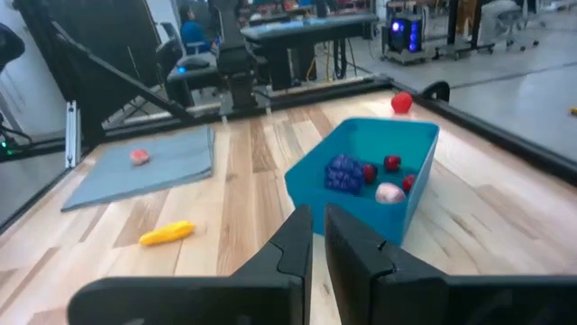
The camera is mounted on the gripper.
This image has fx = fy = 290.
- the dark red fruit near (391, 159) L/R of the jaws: right
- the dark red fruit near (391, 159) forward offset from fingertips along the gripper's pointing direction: 11.0 in
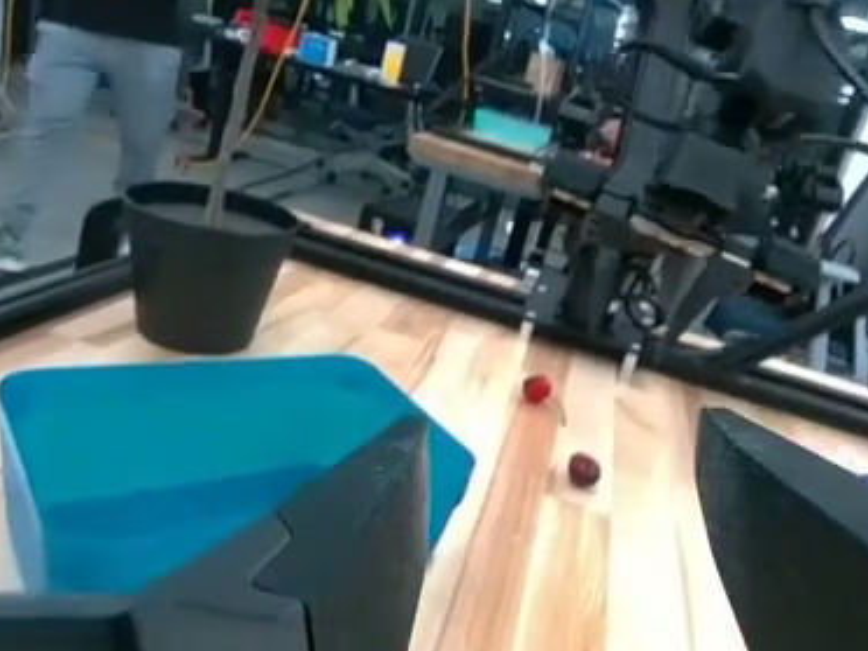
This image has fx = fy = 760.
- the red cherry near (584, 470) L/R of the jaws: right
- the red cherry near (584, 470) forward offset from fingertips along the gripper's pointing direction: 13.8 in
